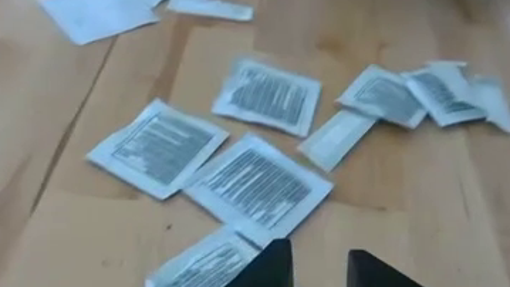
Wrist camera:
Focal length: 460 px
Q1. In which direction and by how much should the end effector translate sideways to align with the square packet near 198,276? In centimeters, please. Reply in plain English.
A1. Lining my fingers up with the square packet near 198,276 takes a sideways move of 4.4 cm left.

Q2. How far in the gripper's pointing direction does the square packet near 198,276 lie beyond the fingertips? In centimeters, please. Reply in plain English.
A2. Along the gripper's pointing direction, the square packet near 198,276 lies ahead of the fingertips by 7.1 cm.

